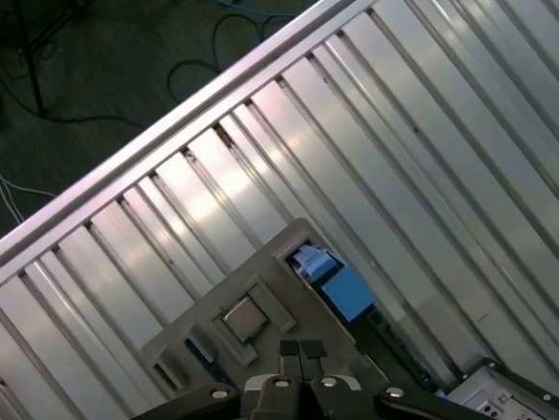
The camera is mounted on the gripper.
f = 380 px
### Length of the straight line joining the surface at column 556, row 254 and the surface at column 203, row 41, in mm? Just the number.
1148

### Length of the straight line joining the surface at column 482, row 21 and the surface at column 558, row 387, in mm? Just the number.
388

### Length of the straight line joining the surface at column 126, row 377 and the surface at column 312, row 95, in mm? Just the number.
336

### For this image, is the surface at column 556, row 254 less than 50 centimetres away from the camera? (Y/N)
Y

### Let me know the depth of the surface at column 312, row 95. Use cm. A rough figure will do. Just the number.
39

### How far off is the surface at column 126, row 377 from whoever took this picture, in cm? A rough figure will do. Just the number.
37

